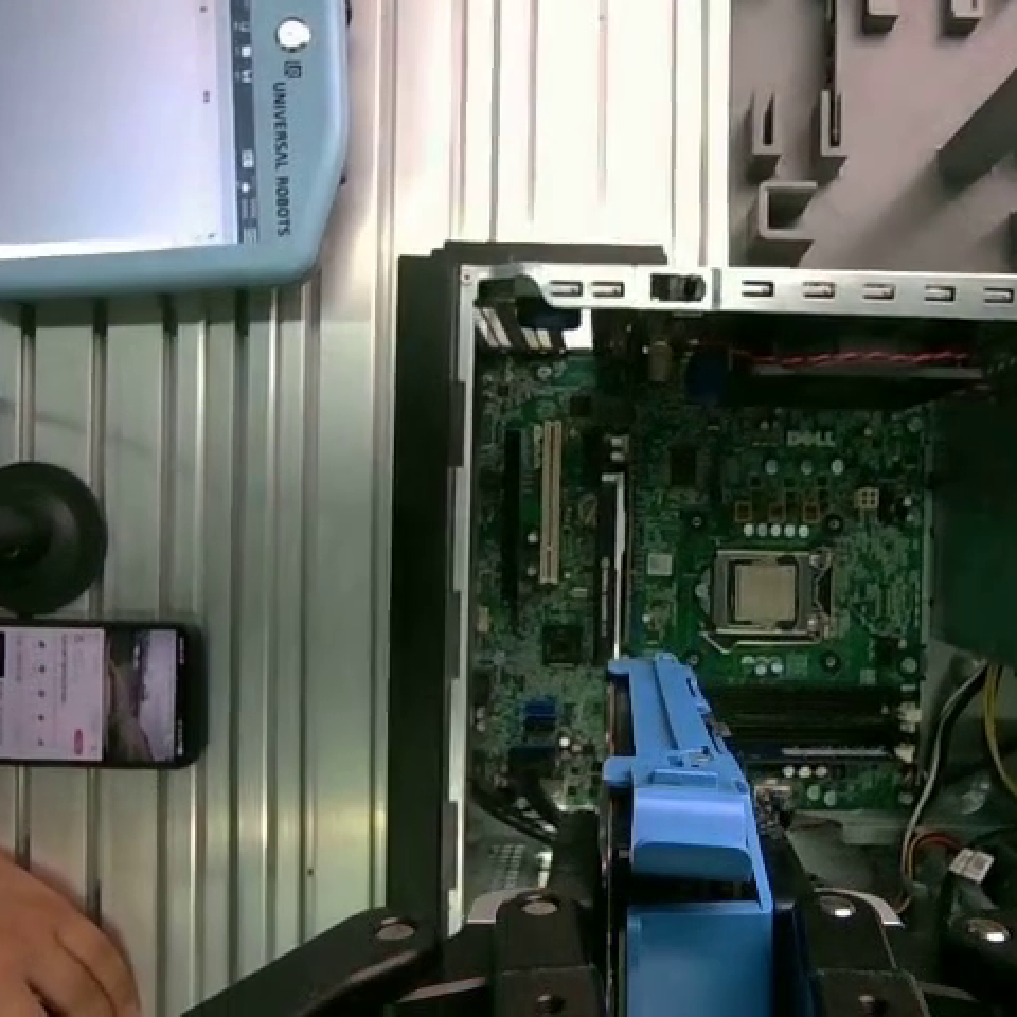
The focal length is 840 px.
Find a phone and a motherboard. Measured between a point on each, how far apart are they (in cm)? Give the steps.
Phone: at (58, 693), depth ≈ 45.2 cm
Motherboard: at (744, 541), depth ≈ 45.5 cm
Offset in the image plane ≈ 38.3 cm
Depth offset = 45.5 − 45.2 = 0.3 cm
Total distance = √(offset in the image plane² + depth offset²) = √(38.3² + 0.3²) = 38.3 cm
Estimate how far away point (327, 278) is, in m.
0.47
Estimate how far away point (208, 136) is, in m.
0.43
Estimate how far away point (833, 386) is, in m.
0.35
